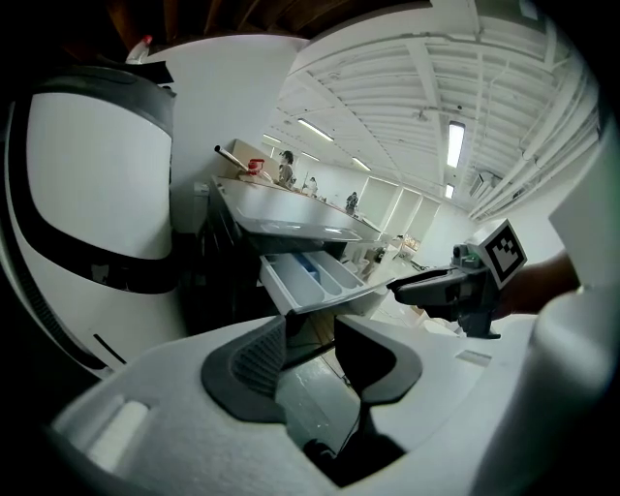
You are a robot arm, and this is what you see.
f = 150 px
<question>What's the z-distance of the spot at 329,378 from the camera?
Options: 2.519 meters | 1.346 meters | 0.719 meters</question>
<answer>0.719 meters</answer>
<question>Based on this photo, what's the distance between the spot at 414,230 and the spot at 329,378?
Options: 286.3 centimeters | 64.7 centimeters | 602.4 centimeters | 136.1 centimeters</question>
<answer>602.4 centimeters</answer>
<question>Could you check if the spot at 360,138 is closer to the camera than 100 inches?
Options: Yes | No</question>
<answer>No</answer>
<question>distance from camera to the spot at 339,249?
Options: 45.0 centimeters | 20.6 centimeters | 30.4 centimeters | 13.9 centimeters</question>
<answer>30.4 centimeters</answer>
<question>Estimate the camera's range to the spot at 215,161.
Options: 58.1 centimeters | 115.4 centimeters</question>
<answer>115.4 centimeters</answer>
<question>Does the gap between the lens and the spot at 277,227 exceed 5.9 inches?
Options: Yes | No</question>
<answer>Yes</answer>
